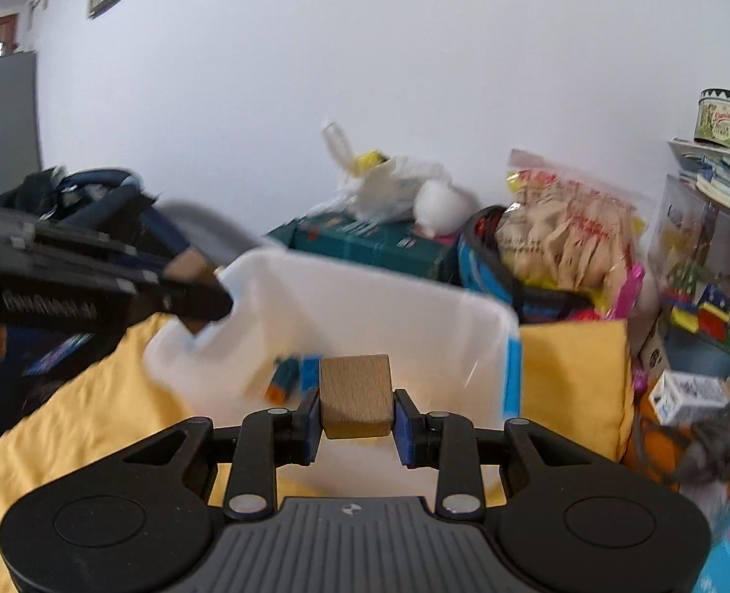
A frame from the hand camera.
**depth of the spot at pixel (x=222, y=253)
Use a full sentence.**
The spot at pixel (x=222, y=253) appears at a camera distance of 102.2 cm.

**Let me know the depth of the spot at pixel (x=441, y=99). Use a full sentence.**
The distance from the camera to the spot at pixel (x=441, y=99) is 57.3 cm.

**Which one is farther, camera-wise: the spot at pixel (x=148, y=413) or the spot at pixel (x=306, y=150)? Use a full sentence.**
Of the spot at pixel (x=148, y=413) and the spot at pixel (x=306, y=150), the more remote from the camera is the spot at pixel (x=306, y=150).

**Compare the spot at pixel (x=585, y=198) with the spot at pixel (x=497, y=424): which one is closer to the camera? Use a full sentence.**
Comparing how far the spot at pixel (x=585, y=198) and the spot at pixel (x=497, y=424) are from the camera, the nearer is the spot at pixel (x=497, y=424).

